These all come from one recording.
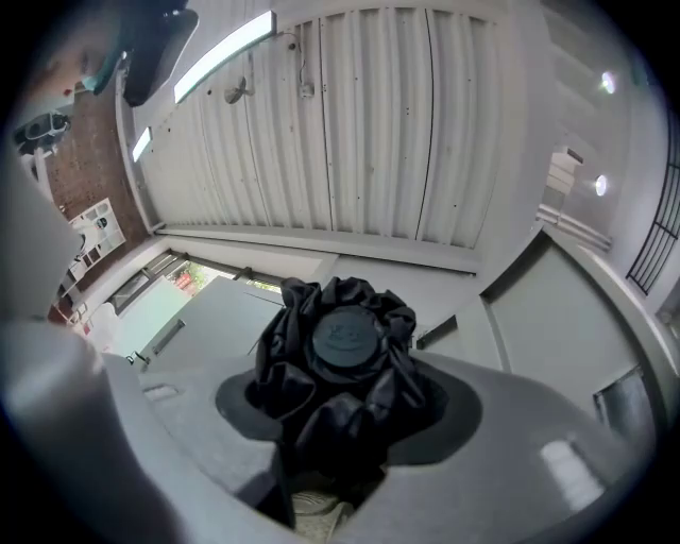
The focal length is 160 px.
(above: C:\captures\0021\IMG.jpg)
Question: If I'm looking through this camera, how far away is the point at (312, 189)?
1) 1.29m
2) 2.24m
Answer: 1) 1.29m

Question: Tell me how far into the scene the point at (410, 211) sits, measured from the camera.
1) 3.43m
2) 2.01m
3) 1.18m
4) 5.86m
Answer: 3) 1.18m

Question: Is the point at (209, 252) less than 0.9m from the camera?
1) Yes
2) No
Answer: 2) No

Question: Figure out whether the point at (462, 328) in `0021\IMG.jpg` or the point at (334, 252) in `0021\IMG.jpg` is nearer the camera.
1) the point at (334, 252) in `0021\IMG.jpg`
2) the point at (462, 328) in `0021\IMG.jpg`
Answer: 2) the point at (462, 328) in `0021\IMG.jpg`

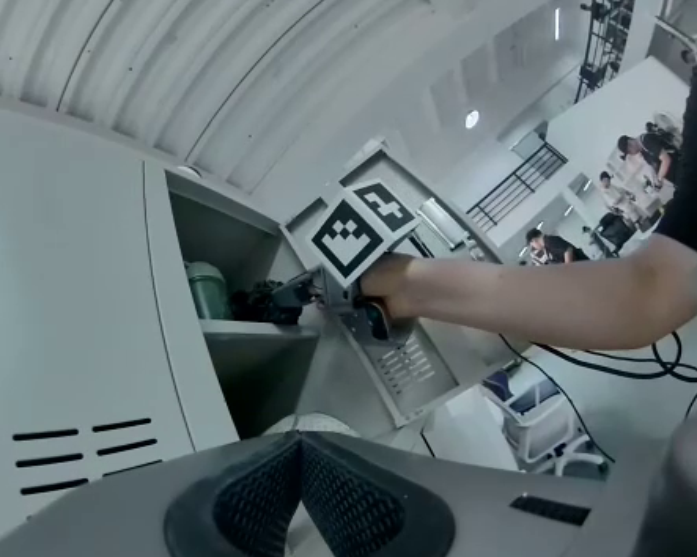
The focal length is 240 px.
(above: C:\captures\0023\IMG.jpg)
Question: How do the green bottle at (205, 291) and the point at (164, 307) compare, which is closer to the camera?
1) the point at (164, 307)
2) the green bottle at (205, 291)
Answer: 1) the point at (164, 307)

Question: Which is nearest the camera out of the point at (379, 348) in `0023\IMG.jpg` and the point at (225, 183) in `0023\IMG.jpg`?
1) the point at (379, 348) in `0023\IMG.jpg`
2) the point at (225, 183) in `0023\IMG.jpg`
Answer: 1) the point at (379, 348) in `0023\IMG.jpg`

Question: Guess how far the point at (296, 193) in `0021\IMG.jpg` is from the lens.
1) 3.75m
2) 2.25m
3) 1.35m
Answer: 3) 1.35m

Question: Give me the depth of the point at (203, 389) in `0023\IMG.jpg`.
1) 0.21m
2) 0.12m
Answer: 2) 0.12m

